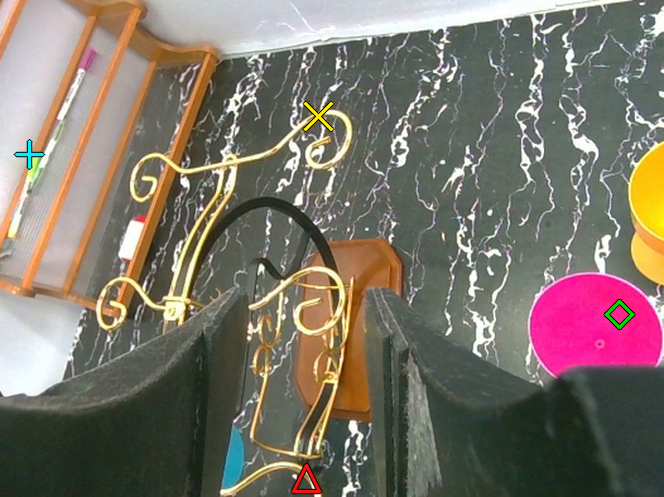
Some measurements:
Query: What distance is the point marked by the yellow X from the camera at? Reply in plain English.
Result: It's 27.8 inches away.
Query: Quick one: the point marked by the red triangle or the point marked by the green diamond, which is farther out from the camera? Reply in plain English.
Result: The point marked by the red triangle lies farther out.
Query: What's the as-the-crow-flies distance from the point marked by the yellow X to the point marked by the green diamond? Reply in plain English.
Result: Around 19.0 inches, point to point.
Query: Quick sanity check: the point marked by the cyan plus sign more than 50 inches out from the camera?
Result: No.
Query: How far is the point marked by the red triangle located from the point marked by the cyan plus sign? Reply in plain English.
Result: I'd say 26.7 inches.
